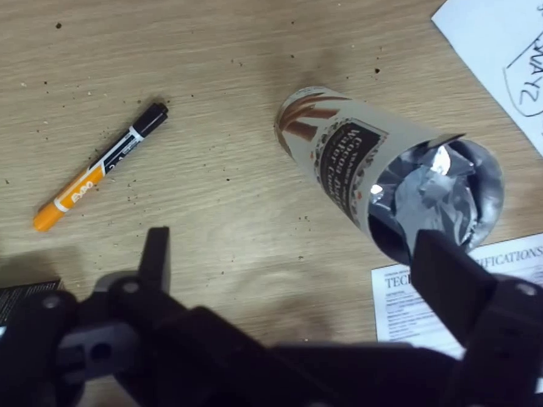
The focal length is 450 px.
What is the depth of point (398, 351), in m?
0.10
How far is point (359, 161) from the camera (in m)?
0.21
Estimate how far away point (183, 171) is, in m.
0.40
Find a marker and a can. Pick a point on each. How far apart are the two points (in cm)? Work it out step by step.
Marker: pixel (153, 116), depth ≈ 36.5 cm
Can: pixel (342, 138), depth ≈ 24.6 cm
Offset across the image ≈ 12.4 cm
Depth offset = 36.5 - 24.6 = 11.9 cm
Straight-line distance = √(offset across the image² + depth offset²) = √(12.4² + 11.9²) = 17.2 cm
